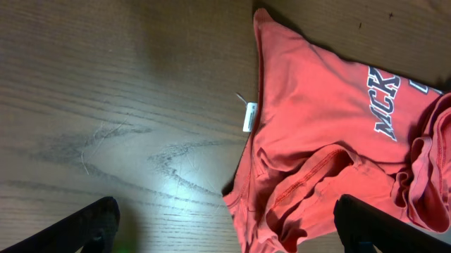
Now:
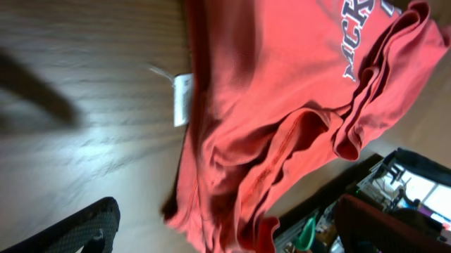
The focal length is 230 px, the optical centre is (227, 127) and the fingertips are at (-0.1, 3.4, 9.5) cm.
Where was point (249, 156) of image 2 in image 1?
[287, 167]
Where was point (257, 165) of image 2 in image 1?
[291, 175]
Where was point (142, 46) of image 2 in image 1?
[235, 84]
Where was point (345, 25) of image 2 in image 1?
[373, 93]
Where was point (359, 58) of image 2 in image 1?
[402, 124]
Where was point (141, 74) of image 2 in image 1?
[231, 97]
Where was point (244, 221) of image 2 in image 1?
[276, 217]
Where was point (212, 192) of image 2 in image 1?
[257, 187]
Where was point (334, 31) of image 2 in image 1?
[355, 94]
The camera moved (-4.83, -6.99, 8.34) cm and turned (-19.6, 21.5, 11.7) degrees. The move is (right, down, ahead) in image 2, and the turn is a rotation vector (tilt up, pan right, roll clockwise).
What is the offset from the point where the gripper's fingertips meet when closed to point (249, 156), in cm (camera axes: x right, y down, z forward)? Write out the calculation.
In image 1: (287, 167)
Lens distortion: small
Corrected for the turn = (287, 167) rotated by (19.6, -21.5, -11.7) degrees = (198, 83)
Disparity in y = 83 - 156 = -73 px
Pixels from centre = 83 - 127 = -44 px
Depth = (focal length * move down - pixels from centre * move ahead) / disparity = (230 * (-6.99) - (-44) * 8.34) / (-73) = (-1607.7 - (-366.96)) / (-73) = -1240.74 / (-73) = 17.0 cm
Right of the camera = (x - centre x) * depth / focal length = (249 - 227) * 17.0 / 230 = 1.6 cm
Down from the camera = (y - centre y) * depth / focal length = (156 - 127) * 17.0 / 230 = 2.1 cm
Offset = (right, down, depth) - fingertips = (1.6, 2.1, 17.0) - (-0.1, 3.4, 9.5) = (1.7, -1.3, 7.5) cm
Is that point where the fingertips would close? no
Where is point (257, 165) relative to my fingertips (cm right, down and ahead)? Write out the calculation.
In image 1: (291, 175)
Lens distortion: small
Corrected for the turn = (291, 175) rotated by (19.6, -21.5, -11.7) degrees = (203, 90)
Disparity in y = 90 - 165 = -75 px
Pixels from centre = 90 - 127 = -37 px
Depth = (focal length * move down - pixels from centre * move ahead) / disparity = (230 * (-6.99) - (-37) * 8.34) / (-75) = (-1607.7 - (-308.58)) / (-75) = -1299.12 / (-75) = 17.3 cm
Right of the camera = (x - centre x) * depth / focal length = (257 - 227) * 17.3 / 230 = 2.3 cm
Down from the camera = (y - centre y) * depth / focal length = (165 - 127) * 17.3 / 230 = 2.9 cm
Offset = (right, down, depth) - fingertips = (2.3, 2.9, 17.3) - (-0.1, 3.4, 9.5) = (2.4, -0.5, 7.8) cm
Is that point where the fingertips would close? no
